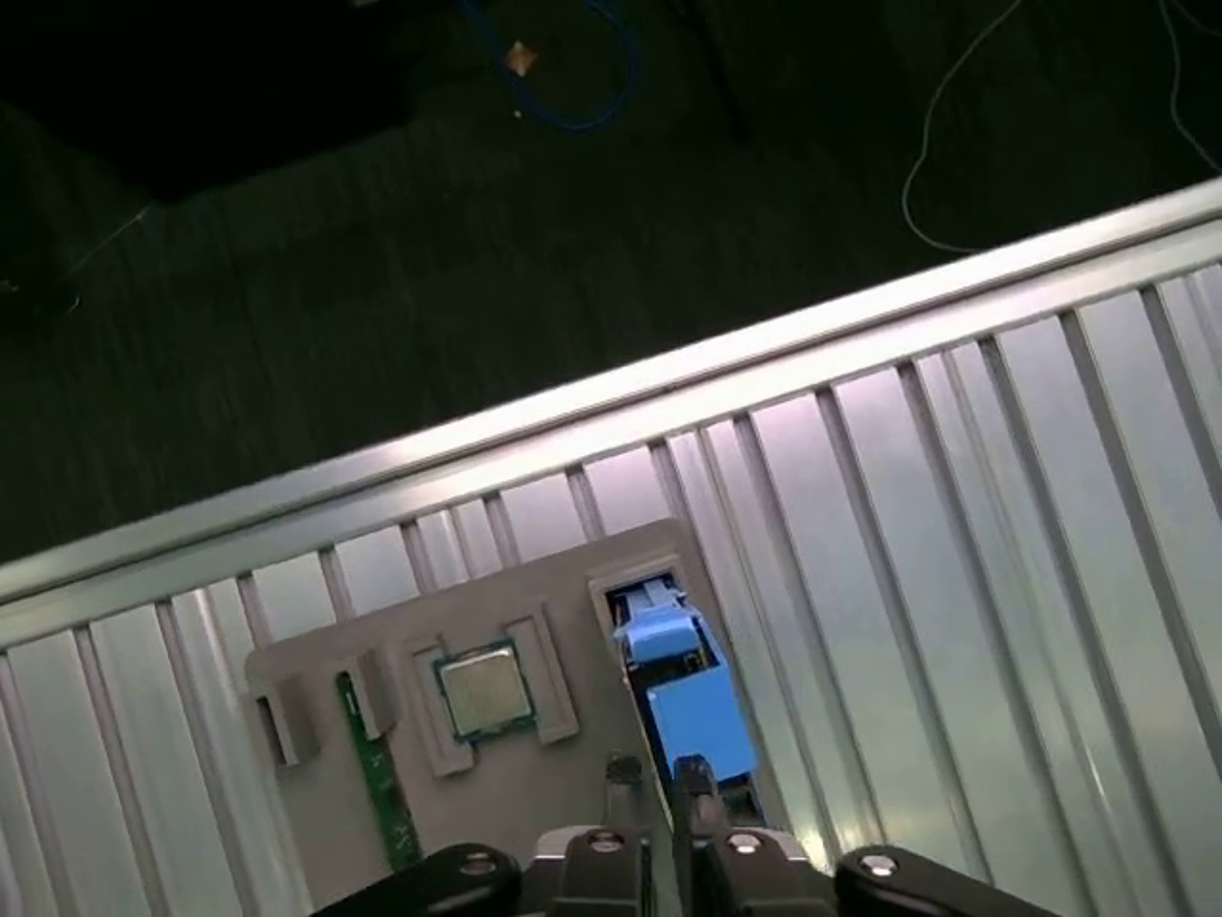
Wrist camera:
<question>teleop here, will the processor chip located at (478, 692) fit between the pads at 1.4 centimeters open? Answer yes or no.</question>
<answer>no</answer>
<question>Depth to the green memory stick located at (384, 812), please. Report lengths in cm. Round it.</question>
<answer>31 centimeters</answer>
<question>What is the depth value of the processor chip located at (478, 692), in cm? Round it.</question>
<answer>32 centimeters</answer>
